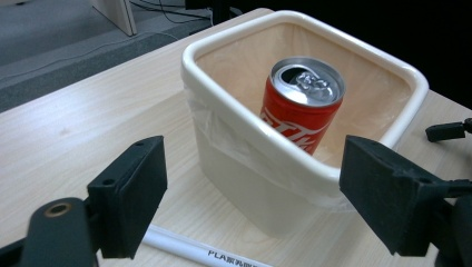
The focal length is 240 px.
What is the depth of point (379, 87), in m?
0.230
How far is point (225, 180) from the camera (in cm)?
24.7
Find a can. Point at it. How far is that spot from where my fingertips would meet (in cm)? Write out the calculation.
Where the fingertips would meet: pixel (256, 149), depth ≈ 11.4 cm
Can: pixel (305, 87), depth ≈ 16.6 cm
Ahead = object depth − fingertip depth = 16.6 − 11.4 = 5.2 cm
Right of the fingertips ≈ 3.8 cm
Down from the fingertips ≈ -3.9 cm
Straight-line distance = √(ahead² + right² + down²) = √(5.2² + 3.8² + (-3.9)²) = 7.5 cm
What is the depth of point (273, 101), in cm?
17.0
